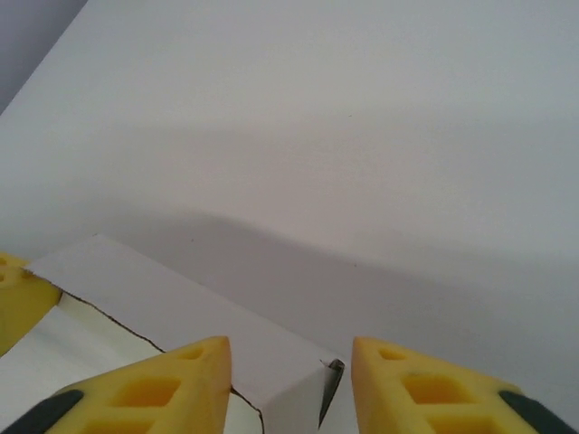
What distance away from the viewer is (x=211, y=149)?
334 mm

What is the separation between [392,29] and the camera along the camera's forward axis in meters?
0.320

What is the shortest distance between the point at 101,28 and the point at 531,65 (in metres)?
0.590

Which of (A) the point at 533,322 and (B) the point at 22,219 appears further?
(B) the point at 22,219

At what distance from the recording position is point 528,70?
0.826 ft

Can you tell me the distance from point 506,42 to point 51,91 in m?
0.578

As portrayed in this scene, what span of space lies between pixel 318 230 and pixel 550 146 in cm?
15.8

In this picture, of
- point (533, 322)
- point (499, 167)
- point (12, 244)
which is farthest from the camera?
point (12, 244)

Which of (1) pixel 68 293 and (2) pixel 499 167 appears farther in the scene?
(2) pixel 499 167

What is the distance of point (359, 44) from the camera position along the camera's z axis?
12.82 inches

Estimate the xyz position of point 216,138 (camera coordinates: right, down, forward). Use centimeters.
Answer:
(-7.1, -7.5, 33.8)

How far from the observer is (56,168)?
0.419 metres

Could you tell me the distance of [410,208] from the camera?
0.781 ft

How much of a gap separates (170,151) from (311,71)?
159 millimetres

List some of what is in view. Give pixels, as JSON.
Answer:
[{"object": "box", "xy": [181, 298]}]

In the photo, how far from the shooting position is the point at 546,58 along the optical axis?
0.251m

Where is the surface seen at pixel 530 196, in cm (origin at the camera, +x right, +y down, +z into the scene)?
(14.6, -1.2, 21.4)

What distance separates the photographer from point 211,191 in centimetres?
31.1
